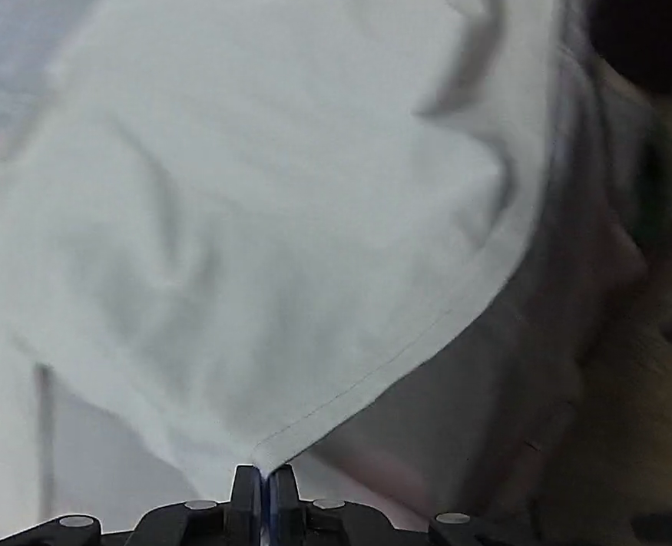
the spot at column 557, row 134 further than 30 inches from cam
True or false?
False
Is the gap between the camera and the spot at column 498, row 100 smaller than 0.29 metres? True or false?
False
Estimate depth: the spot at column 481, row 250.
Around 348 millimetres.
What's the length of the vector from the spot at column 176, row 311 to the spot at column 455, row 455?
About 216 millimetres, straight-line.
